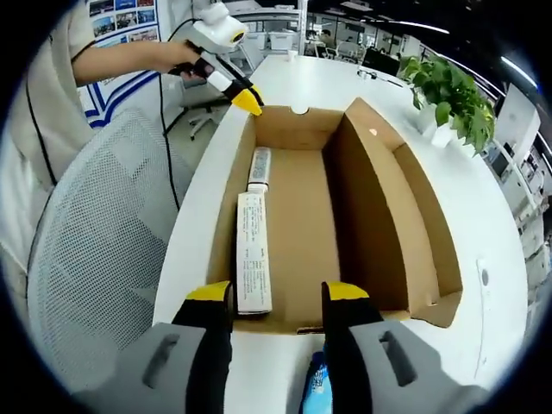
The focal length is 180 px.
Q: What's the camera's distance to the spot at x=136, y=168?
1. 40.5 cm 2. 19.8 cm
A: 2
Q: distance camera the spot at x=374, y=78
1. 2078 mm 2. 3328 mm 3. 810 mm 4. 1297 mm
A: 3
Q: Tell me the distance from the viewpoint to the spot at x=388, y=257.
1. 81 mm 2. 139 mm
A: 2
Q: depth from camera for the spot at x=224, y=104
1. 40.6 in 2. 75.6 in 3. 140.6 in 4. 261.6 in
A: 2
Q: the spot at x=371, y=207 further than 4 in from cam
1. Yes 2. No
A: 1
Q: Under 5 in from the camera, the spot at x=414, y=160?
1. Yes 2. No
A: 2
